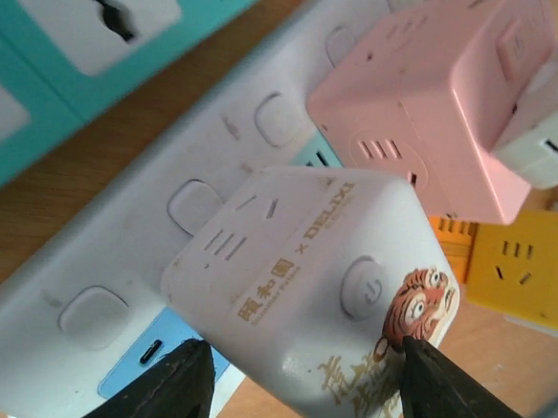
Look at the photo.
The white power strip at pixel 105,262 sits 6 cm from the gripper's fingertips.
